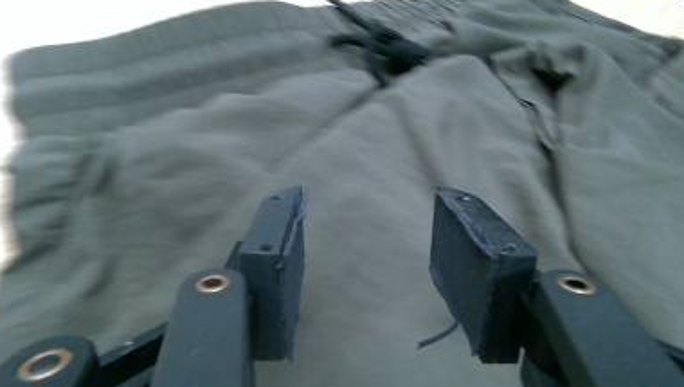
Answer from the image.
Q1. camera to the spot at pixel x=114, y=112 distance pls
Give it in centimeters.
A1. roughly 21.0 cm

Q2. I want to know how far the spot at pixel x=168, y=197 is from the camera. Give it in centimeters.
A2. roughly 18.4 cm

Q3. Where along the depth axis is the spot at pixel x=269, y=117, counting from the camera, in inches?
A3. roughly 8.8 in

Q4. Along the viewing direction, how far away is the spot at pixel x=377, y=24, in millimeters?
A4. roughly 286 mm

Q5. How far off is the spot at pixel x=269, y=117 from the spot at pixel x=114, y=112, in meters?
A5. roughly 0.083 m

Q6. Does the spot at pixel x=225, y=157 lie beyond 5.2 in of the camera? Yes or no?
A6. yes

